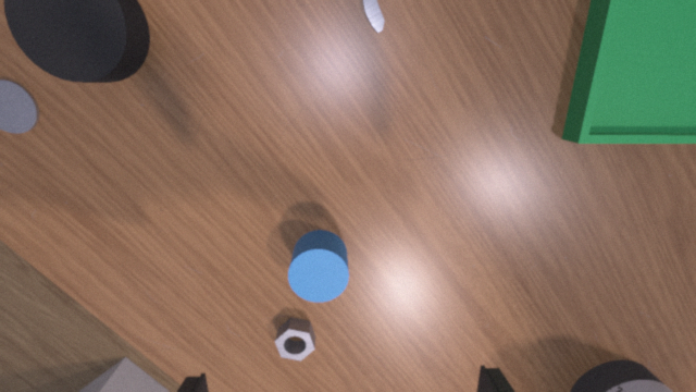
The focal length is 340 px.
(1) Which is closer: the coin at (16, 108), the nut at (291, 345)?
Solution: The coin is nearer.
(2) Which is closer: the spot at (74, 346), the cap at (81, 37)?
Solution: The cap at (81, 37) is nearer.
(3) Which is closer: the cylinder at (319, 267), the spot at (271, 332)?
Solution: The cylinder at (319, 267) is nearer.
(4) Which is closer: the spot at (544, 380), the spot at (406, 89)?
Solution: The spot at (406, 89) is nearer.
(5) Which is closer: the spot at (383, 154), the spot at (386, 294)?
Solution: The spot at (383, 154) is nearer.
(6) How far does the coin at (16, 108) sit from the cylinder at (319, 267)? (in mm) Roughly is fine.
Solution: Best guess: 150 mm.
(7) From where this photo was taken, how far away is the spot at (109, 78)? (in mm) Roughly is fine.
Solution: 137 mm.
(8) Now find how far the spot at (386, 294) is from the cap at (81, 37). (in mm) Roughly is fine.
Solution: The distance is about 177 mm.
